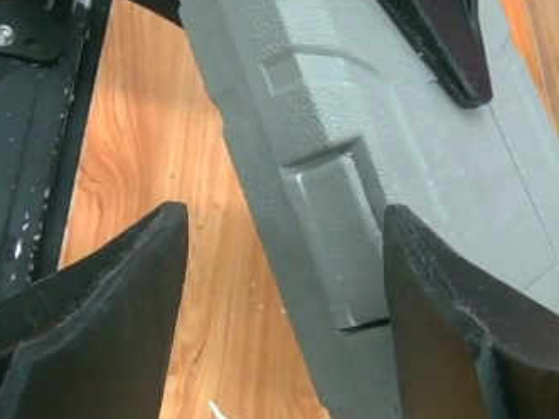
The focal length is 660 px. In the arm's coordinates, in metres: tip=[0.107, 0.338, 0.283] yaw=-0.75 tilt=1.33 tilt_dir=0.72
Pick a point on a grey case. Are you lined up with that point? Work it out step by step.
Grey case: pixel (344, 128)
Where the gripper would land if lowered straight down: (253, 245)
Gap right in the picture ≈ 0.014 m
Gap up in the picture ≈ 0.023 m
Picture right, in the arm's axes = (cos(yaw), sin(yaw)) = (cos(-0.75), sin(-0.75)) = (0.732, -0.682)
Picture up, in the arm's axes = (-sin(yaw), cos(yaw)) = (0.682, 0.732)
Move = gap right × picture right + gap up × picture up = 0.014 × (0.732, -0.682) + 0.023 × (0.682, 0.732) = (0.026, 0.007) m
Target = tip + move = (0.107, 0.338) + (0.026, 0.007) = (0.133, 0.345) m
Length of the move = √(0.026² + 0.007²) = 0.027 m
Lined up (within 0.02 m)? 0.027 ≥ 0.02, so no
